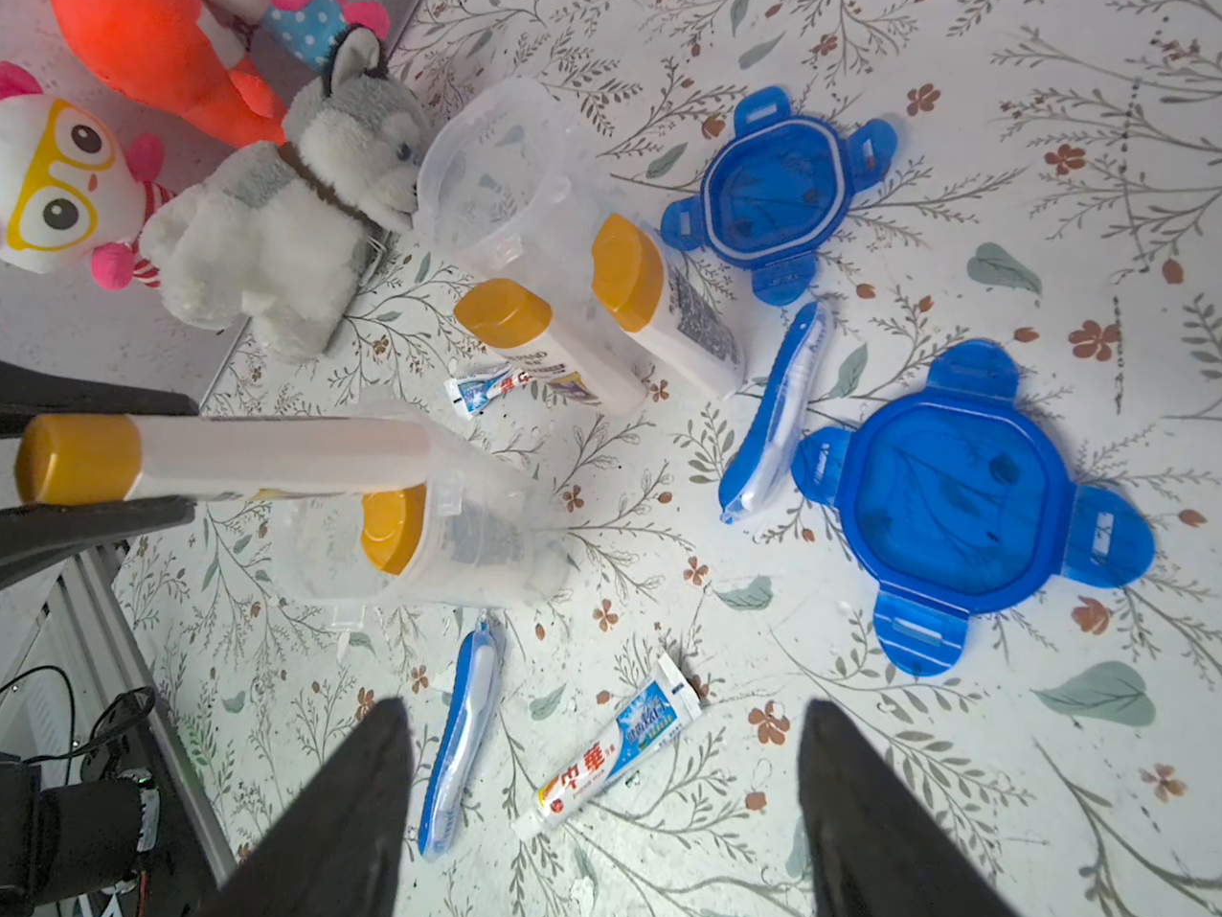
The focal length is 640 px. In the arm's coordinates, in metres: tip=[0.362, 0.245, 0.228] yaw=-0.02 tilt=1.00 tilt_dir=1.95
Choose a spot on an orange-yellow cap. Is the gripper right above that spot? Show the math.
Orange-yellow cap: pixel (84, 460)
Where the gripper would land: (876, 710)
Error right in the image ≈ -0.149 m
Error up in the image ≈ 0.056 m
Image right, in the arm's axes = (cos(yaw), sin(yaw)) = (cos(-0.02), sin(-0.02)) = (1.000, -0.020)
Image up, in the arm's axes = (-sin(yaw), cos(yaw)) = (0.020, 1.000)
Move = error right * image right + error up * image up = -0.149 * (1.000, -0.020) + 0.056 * (0.020, 1.000) = (-0.148, 0.059) m
Goal = tip + move = (0.362, 0.245) + (-0.148, 0.059) = (0.214, 0.304) m
Distance to move = sqrt((-0.148)^2 + 0.059^2) = 0.159 m
Lined up (within 0.02 m)? 0.159 >= 0.02, so no
